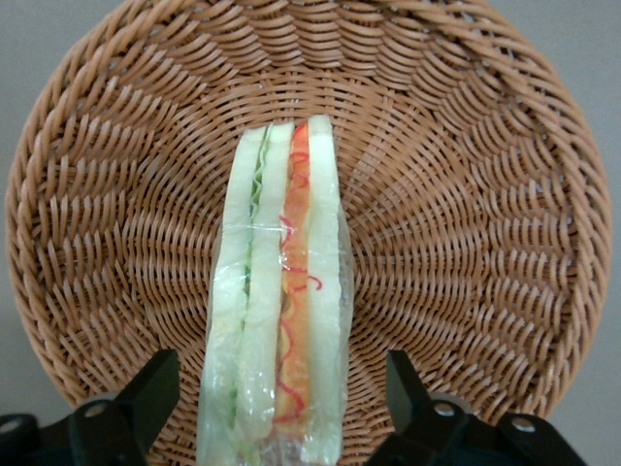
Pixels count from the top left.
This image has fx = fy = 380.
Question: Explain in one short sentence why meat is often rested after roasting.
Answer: Resting helps the meat keep its juices when it is cut.

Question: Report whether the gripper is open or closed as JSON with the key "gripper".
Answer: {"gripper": "open"}

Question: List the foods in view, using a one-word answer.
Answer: Sandwich

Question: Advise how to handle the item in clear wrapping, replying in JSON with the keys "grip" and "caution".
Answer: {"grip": "gentle, on both sides", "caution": "avoid squashing the soft contents or tearing the wrapping"}

Question: the depth at the point at (264, 380)? (Unit: cm) No need to be exact.
Answer: ~13 cm

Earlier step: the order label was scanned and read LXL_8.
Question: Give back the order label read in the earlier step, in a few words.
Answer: Order label LXL_8

